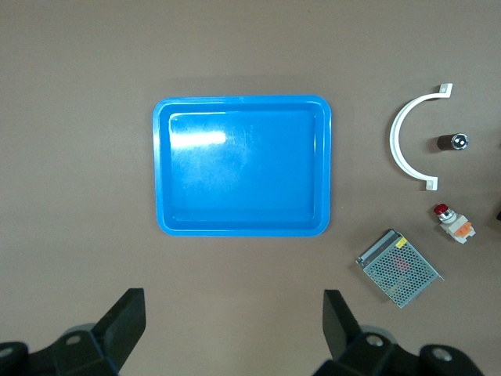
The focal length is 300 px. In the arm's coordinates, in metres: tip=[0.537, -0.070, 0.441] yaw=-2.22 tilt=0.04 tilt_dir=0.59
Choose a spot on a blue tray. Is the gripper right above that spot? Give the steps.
Blue tray: pixel (243, 162)
Spot straight below the gripper: (257, 205)
Error right in the image ≈ -0.026 m
Error up in the image ≈ 0.087 m
Image right, in the arm's axes = (cos(yaw), sin(yaw)) = (cos(-2.22), sin(-2.22)) = (-0.605, -0.797)
Image up, in the arm's axes = (-sin(yaw), cos(yaw)) = (0.797, -0.605)
Move = error right × image right + error up × image up = -0.026 × (-0.605, -0.797) + 0.087 × (0.797, -0.605) = (0.085, -0.032) m
Target = tip + move = (0.537, -0.070) + (0.085, -0.032) = (0.622, -0.102) m
Distance to move = √(0.085² + (-0.032)²) = 0.091 m
Lined up (within 0.02 m)? 0.091 ≥ 0.02, so no
